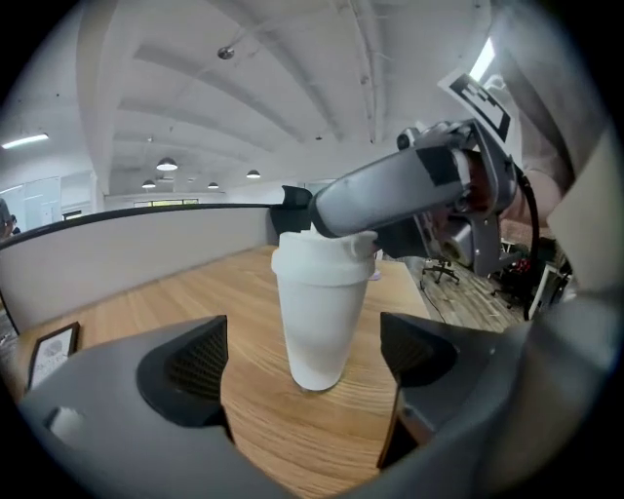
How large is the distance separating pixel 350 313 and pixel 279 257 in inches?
2.73

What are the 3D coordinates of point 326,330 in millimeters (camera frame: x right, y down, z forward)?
(14, 66, 106)

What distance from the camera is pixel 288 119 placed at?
3.662 m

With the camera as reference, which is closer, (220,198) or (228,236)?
(228,236)

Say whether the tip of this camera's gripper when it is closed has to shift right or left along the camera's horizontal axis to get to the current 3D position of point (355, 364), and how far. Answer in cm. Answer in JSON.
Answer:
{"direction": "right", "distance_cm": 6.3}

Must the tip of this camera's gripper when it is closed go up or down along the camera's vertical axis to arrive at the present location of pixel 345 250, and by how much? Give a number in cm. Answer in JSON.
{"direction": "up", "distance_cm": 5.1}

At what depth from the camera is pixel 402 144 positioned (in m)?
0.127

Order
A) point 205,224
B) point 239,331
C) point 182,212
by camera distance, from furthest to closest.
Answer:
point 205,224
point 182,212
point 239,331

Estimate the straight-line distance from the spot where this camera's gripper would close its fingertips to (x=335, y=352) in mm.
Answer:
48

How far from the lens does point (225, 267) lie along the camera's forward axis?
0.551m

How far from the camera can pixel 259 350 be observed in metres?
0.209

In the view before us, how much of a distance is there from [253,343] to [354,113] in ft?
16.317

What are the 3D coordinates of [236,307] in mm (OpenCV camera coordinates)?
(-172, 144, 315)

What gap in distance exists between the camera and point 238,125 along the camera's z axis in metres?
3.606

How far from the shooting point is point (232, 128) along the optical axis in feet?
12.131

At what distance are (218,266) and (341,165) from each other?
224.20 inches

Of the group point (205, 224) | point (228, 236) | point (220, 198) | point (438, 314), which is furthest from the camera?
point (220, 198)

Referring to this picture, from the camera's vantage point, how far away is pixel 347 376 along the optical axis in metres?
0.165

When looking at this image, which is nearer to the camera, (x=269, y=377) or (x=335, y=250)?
(x=335, y=250)

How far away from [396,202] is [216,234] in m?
0.748

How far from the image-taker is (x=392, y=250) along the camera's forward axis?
15.1cm

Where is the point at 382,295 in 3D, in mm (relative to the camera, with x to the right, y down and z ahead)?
(202, 134, 367)

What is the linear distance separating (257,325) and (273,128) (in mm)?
5661

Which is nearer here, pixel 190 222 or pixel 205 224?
pixel 190 222

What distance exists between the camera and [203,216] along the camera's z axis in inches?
22.35

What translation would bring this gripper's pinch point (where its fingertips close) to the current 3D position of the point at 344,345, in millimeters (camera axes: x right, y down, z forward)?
(25, 38, 10)

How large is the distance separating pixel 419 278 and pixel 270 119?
531.1cm
